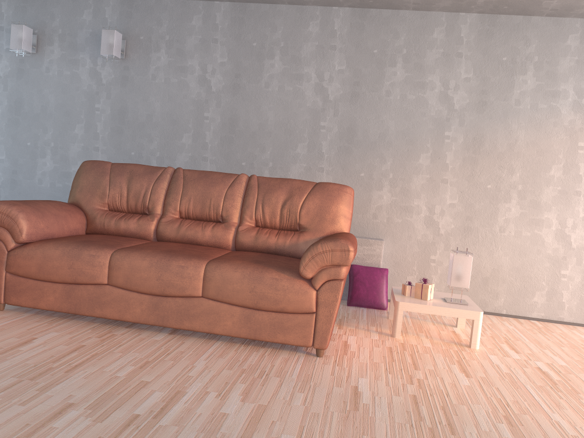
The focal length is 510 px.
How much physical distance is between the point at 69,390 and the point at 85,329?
0.83m

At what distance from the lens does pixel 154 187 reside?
3.57 metres

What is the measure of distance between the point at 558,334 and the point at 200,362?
277 cm

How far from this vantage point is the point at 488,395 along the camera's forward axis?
243cm

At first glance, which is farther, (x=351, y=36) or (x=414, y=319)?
(x=351, y=36)

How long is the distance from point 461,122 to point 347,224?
1559mm

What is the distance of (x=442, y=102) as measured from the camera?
423 cm

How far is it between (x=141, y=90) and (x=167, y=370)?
305 cm

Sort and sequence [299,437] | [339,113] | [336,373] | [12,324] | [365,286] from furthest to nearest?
[339,113] → [365,286] → [12,324] → [336,373] → [299,437]

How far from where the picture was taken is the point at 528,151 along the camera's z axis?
163 inches

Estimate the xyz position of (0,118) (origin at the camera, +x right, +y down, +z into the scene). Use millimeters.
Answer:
(-2783, -957, 4835)

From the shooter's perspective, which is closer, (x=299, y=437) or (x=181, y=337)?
(x=299, y=437)

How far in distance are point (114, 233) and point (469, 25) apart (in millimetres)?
3248

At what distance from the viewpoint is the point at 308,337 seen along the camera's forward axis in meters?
2.72

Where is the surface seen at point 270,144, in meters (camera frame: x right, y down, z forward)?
(-0.19, -0.66, 4.46)

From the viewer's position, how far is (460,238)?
14.0 feet

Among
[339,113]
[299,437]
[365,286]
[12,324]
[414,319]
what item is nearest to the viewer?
[299,437]

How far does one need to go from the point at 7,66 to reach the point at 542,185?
494 centimetres

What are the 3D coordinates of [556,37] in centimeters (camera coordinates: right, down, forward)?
(213, -147, 408)

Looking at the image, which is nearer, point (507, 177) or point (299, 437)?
point (299, 437)

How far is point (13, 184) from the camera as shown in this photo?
4.85 meters

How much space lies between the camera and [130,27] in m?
4.60

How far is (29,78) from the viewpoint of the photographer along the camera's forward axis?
477 centimetres
